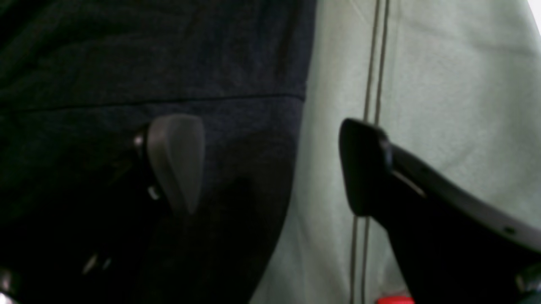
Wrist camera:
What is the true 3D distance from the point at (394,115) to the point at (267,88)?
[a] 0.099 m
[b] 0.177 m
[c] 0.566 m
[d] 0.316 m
[a]

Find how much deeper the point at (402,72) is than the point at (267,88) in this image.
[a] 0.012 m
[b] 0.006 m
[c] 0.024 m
[c]

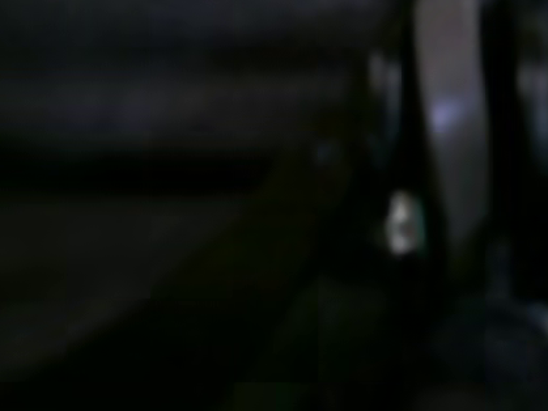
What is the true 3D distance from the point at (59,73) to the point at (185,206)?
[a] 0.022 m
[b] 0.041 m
[b]

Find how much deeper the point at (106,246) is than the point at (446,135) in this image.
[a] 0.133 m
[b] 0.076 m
[b]

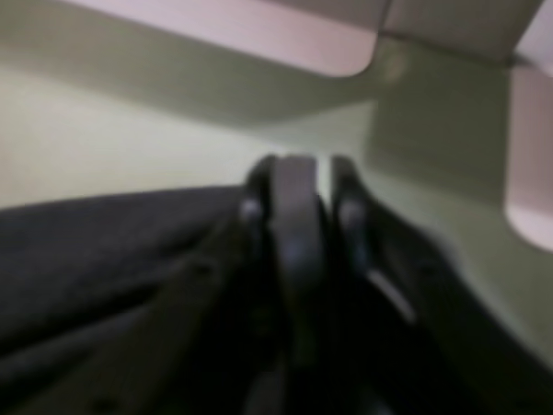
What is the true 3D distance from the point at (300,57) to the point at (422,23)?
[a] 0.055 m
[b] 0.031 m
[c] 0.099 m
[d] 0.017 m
[c]

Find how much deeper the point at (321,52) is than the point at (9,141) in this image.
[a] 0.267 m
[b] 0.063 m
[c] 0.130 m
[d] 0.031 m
[b]

